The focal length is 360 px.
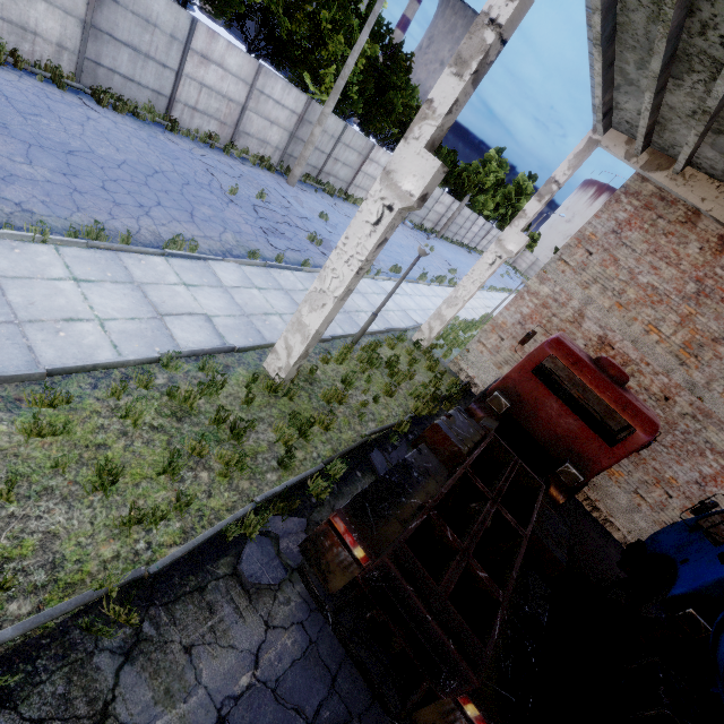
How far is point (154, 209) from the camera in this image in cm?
943

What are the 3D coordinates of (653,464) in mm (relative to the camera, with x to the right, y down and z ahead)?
(8386, 2947, 10422)

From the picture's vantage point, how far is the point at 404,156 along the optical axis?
17.2 ft

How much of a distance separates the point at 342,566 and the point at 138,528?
241cm

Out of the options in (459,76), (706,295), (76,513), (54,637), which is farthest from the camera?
(706,295)

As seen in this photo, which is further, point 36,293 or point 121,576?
point 36,293

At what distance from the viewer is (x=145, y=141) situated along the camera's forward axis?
40.0 ft

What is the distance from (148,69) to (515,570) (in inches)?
732

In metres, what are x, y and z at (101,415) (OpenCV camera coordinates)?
(-3.53, 0.73, 4.89)

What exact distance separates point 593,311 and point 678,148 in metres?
4.20

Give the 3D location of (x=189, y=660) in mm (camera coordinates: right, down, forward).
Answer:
(-1746, 3017, 3664)

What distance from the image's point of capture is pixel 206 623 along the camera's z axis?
3949mm

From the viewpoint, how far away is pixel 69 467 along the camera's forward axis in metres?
4.25

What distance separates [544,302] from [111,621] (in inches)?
480

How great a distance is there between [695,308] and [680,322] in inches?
18.3

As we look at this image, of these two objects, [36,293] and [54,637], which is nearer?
[54,637]

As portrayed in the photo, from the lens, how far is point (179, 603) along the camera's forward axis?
3941 millimetres

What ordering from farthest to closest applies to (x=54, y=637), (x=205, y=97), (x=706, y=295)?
(x=205, y=97)
(x=706, y=295)
(x=54, y=637)

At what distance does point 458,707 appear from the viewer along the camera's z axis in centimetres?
361

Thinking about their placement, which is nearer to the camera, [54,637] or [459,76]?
[54,637]

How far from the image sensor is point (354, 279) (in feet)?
20.2

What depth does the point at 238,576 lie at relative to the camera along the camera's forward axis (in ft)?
14.6

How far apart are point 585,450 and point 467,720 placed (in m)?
5.99
